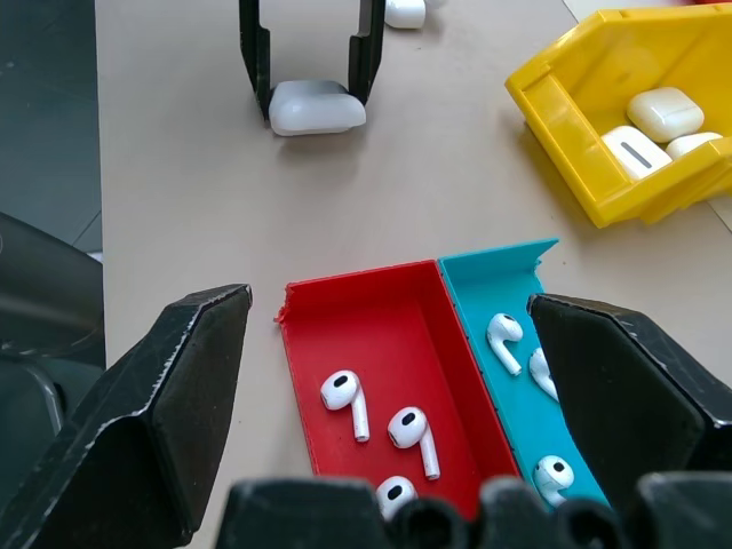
Find the distance between point column 221, row 335 and the camera. (in centimetres) No need to be exact. -> 8 cm
Give me the range from the camera to the gripped case at column 317, row 111. (in centimetres) No need to be exact. -> 26 cm
Depth estimate for point column 217, row 199, please. (in centimetres) No need to be exact. -> 25 cm
which one is more distant point column 427, row 246 or point column 494, row 41 -> point column 494, row 41
